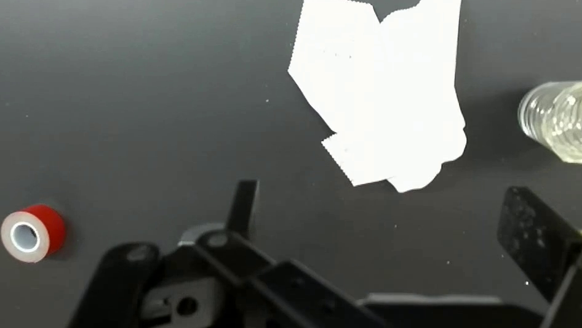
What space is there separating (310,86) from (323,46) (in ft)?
0.116

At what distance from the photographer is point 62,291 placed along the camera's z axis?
481mm

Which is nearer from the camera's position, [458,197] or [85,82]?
[458,197]

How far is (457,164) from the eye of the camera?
383 mm

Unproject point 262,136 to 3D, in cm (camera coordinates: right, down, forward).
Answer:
(-2.6, -2.5, 40.6)

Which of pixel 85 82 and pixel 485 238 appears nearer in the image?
pixel 485 238

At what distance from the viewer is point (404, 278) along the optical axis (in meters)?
0.415

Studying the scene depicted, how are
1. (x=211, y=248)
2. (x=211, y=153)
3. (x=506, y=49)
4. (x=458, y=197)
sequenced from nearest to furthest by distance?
(x=211, y=248), (x=506, y=49), (x=458, y=197), (x=211, y=153)

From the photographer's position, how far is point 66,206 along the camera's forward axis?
1.498ft

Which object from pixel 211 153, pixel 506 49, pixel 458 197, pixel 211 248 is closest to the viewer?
pixel 211 248

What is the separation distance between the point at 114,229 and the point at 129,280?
382 mm

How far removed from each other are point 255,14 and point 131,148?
0.563 ft

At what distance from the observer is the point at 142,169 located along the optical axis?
0.433 meters

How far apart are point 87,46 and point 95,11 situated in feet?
0.108

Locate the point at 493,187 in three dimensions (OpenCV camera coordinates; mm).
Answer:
(172, 20, 383)

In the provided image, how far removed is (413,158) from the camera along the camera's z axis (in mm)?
387

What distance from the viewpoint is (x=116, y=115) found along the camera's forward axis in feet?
1.396

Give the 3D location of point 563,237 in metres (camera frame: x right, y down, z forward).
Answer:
(0.076, 0.021, 0.126)

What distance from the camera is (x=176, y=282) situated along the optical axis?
4.40 inches

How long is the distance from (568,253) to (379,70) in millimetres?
272

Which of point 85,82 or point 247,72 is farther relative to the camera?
point 85,82

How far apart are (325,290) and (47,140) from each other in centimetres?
43.3

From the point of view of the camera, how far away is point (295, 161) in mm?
406
